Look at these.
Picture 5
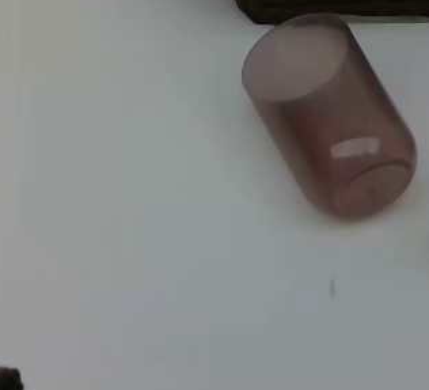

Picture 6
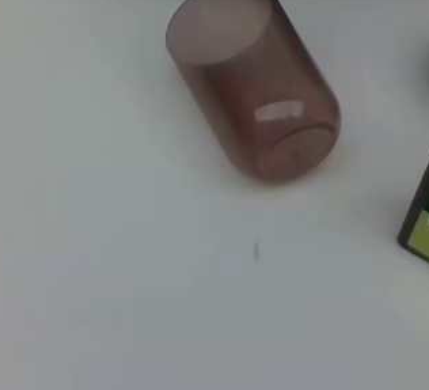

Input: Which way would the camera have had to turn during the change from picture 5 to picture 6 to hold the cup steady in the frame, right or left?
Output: Left
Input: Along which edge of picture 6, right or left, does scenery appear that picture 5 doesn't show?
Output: Right
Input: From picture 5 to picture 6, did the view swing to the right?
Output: Yes
